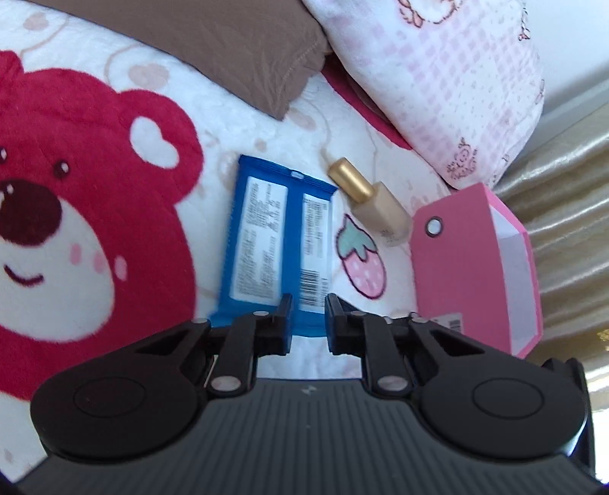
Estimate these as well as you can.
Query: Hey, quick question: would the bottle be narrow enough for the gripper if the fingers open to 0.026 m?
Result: no
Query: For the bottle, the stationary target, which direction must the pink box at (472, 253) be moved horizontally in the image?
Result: left
